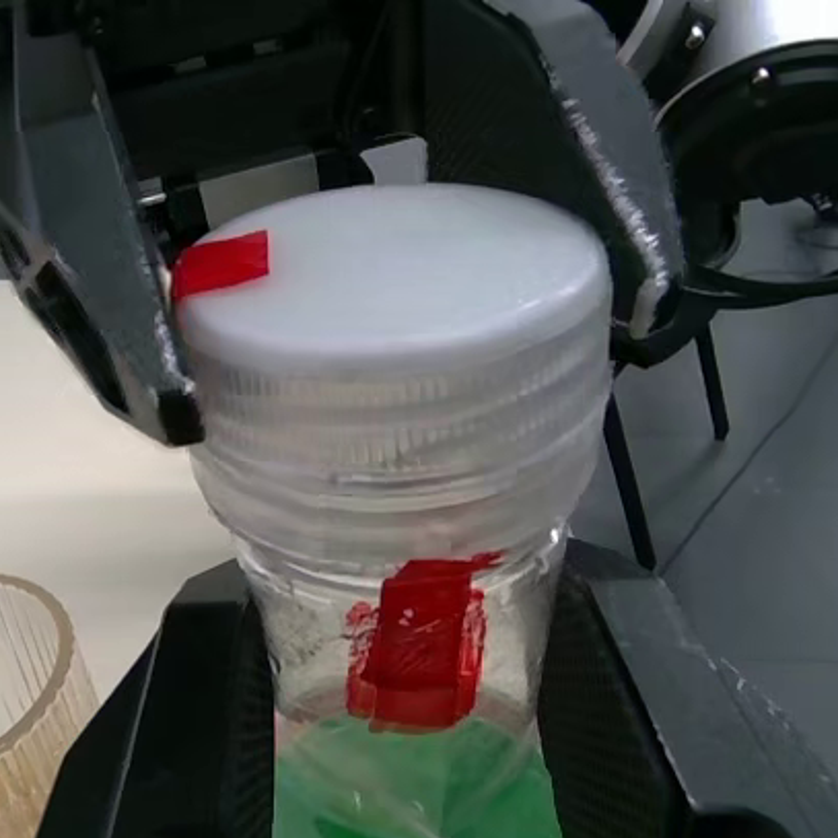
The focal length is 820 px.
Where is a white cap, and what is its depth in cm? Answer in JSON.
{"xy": [412, 359], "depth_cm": 5.7}
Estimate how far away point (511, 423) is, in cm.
6.2
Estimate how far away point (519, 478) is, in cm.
6.5
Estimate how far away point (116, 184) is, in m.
0.072
